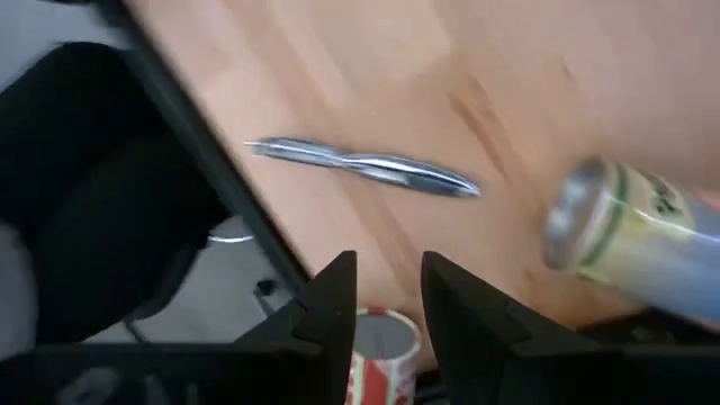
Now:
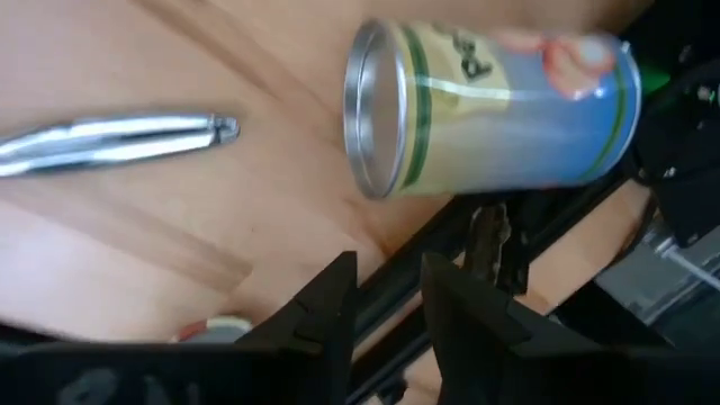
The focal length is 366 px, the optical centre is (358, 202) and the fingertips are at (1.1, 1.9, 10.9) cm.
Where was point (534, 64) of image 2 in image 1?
out of view
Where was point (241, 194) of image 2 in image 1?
[456, 234]
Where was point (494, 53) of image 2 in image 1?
[688, 203]
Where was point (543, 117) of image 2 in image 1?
[716, 260]
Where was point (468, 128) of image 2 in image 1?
[648, 245]
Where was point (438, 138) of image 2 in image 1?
[620, 243]
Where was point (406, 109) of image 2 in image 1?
[602, 217]
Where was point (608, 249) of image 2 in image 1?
out of view
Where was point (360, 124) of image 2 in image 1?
[563, 220]
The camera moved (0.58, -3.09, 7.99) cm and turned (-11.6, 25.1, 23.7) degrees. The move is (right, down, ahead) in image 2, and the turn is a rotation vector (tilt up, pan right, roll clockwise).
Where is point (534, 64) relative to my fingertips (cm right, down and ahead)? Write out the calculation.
In image 1: out of view, so can't triangulate
Estimated depth ~ 11.8 cm
Right of the camera = (x - centre x) * depth / focal length = (534 - 358) * 11.8 / 366 = 5.7 cm
Down from the camera = (y - centre y) * depth / focal length = (64 - 202) * 11.8 / 366 = -4.4 cm
From the fingertips = (right, down, depth) - fingertips = (5.7, -4.4, 11.8) - (1.1, 1.9, 10.9) = (4.6, -6.3, 0.9) cm
Between the fingers? no
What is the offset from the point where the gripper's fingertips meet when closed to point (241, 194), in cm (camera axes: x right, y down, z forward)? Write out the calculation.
In image 1: (456, 234)
Lens distortion: small
With the camera's turn undone = (456, 234) rotated by (11.6, -25.1, -23.7) degrees = (286, 152)
Shift in x = 286 - 241 = 45 px
Pixels from centre = 286 - 358 = -72 px
Depth = (focal length * move right - pixels from centre * move ahead) / shift = (366 * 0.58 - (-72) * 7.99) / 45 = (212.28 - (-575.28)) / 45 = 787.56 / 45 = 17.5 cm
Right of the camera = (x - centre x) * depth / focal length = (241 - 358) * 17.5 / 366 = -5.6 cm
Down from the camera = (y - centre y) * depth / focal length = (194 - 202) * 17.5 / 366 = -0.4 cm
From the fingertips = (right, down, depth) - fingertips = (-5.6, -0.4, 17.5) - (1.1, 1.9, 10.9) = (-6.7, -2.3, 6.6) cm
Between the fingers? no
